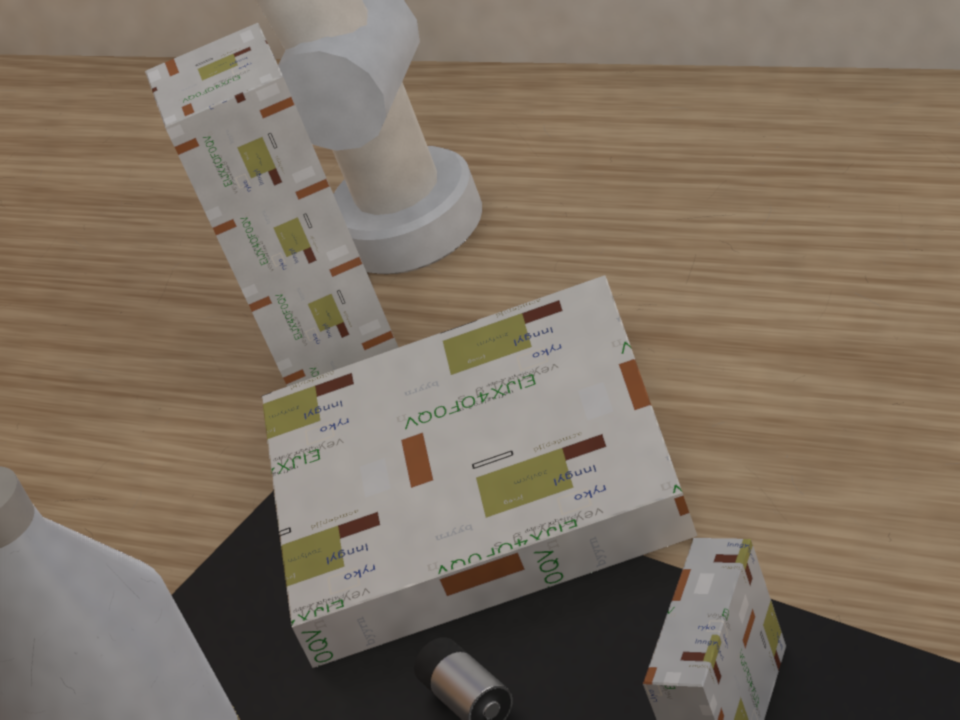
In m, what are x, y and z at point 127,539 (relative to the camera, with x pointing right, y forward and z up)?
(-0.202, 1.340, -0.103)

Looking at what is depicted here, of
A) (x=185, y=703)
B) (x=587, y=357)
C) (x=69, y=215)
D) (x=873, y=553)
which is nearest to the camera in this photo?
(x=185, y=703)

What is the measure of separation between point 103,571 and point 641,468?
378mm

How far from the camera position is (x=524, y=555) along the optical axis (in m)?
1.185

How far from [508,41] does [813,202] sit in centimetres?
30.6

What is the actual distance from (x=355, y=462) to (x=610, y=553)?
0.533ft

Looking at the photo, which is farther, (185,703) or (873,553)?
(873,553)

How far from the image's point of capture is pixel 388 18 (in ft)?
4.600

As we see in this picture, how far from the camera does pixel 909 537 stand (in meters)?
1.153

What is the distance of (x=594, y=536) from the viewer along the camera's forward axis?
1.185 m

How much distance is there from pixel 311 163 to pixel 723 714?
42.6 centimetres

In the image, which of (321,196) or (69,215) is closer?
(321,196)

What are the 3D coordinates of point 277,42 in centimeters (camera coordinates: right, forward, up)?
(-14.8, 170.5, 23.2)

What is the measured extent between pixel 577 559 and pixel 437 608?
76 mm

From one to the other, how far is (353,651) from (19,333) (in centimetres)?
44.4

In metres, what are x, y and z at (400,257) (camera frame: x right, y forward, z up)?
(-0.049, 1.446, 0.063)

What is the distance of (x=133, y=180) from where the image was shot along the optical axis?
164.7cm

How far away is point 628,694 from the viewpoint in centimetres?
112.7

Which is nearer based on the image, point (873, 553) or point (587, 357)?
point (873, 553)

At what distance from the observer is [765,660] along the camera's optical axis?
1091 millimetres

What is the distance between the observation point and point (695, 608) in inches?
41.38

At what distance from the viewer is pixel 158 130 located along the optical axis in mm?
1690

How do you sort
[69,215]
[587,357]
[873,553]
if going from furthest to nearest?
[69,215] > [587,357] > [873,553]
